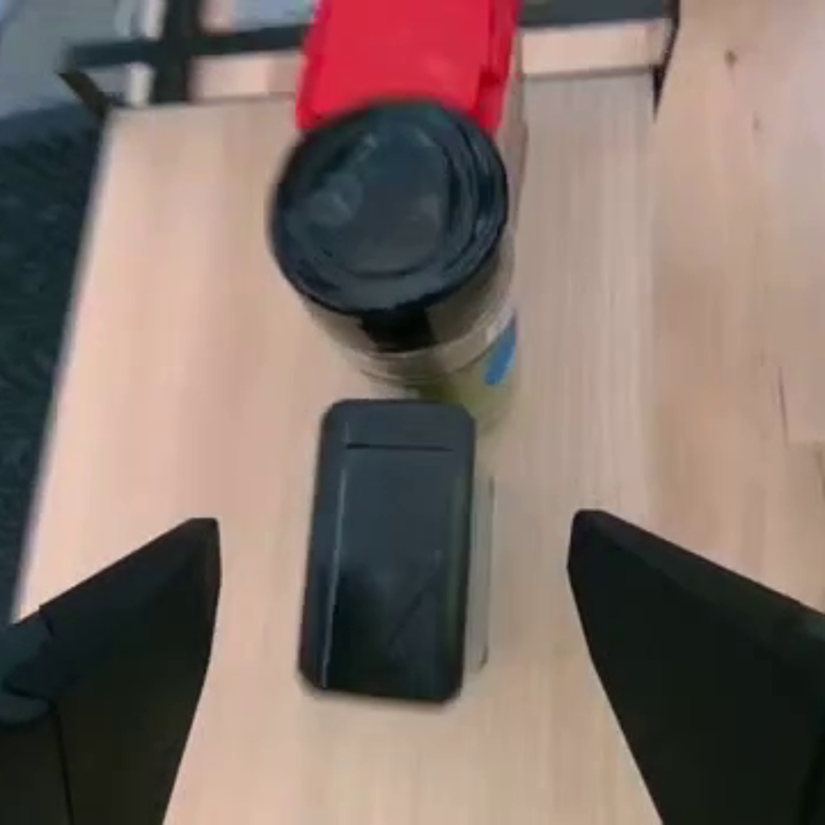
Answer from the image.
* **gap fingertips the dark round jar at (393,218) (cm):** 6
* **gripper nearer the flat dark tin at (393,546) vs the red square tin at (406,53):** flat dark tin
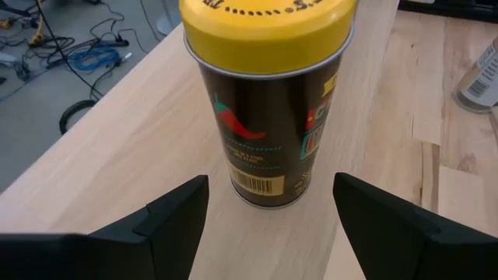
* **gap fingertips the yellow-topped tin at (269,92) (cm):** 5
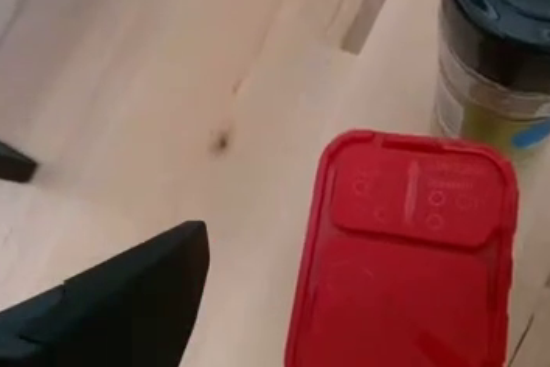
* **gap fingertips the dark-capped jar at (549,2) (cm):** 6
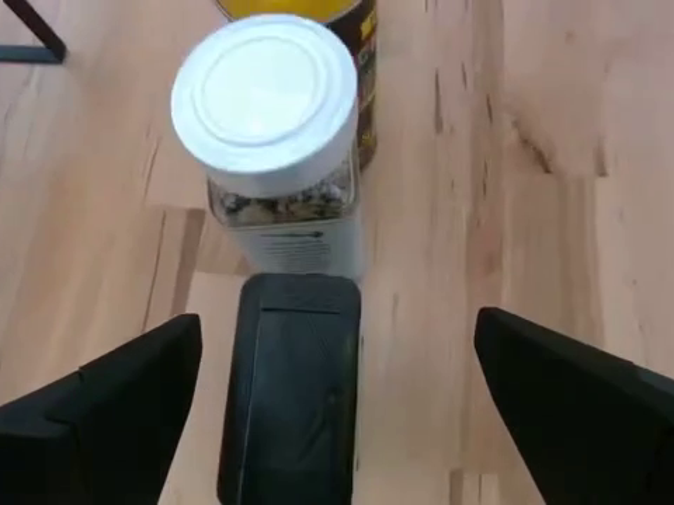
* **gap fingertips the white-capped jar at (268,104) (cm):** 6
